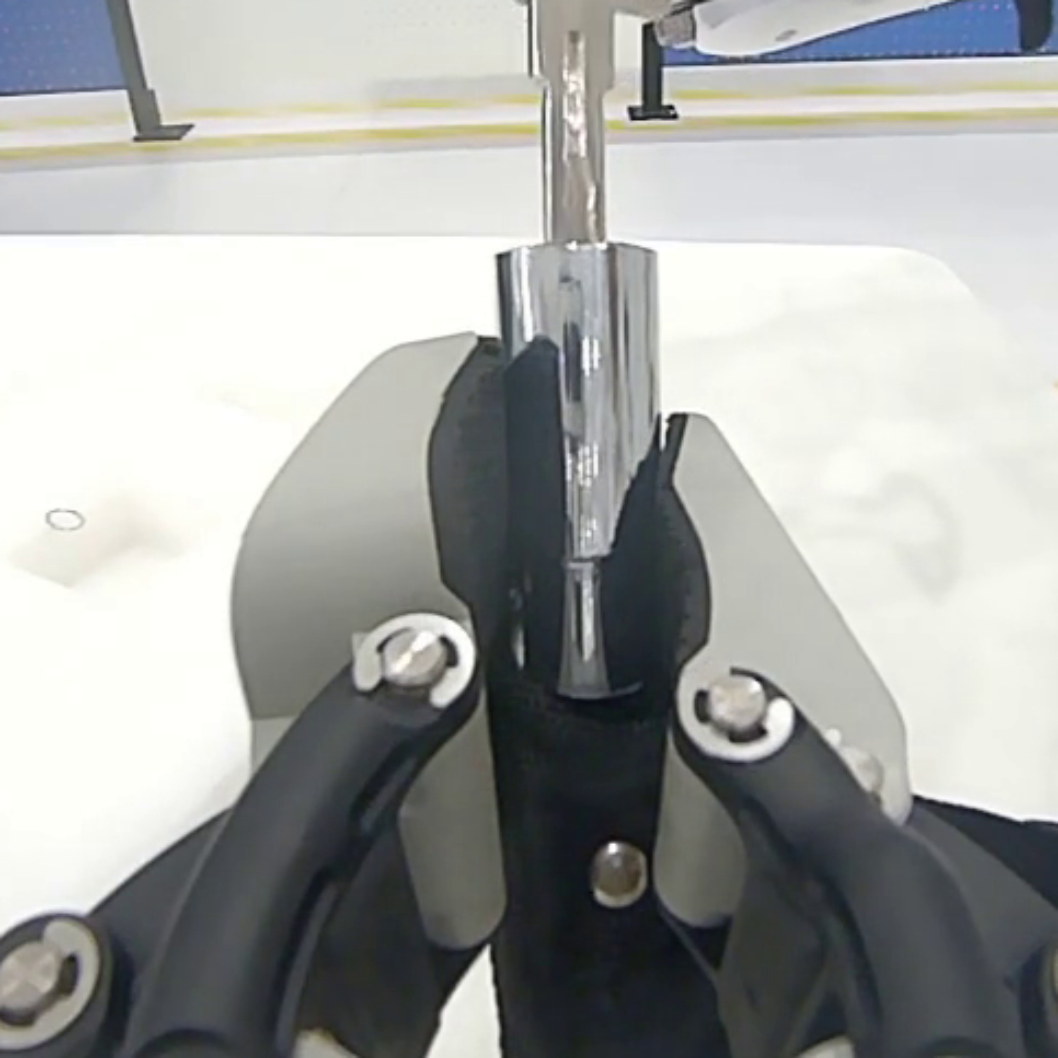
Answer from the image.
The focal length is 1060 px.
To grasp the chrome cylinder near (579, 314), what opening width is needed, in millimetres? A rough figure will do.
15
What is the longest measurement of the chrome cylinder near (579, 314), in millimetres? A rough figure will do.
50
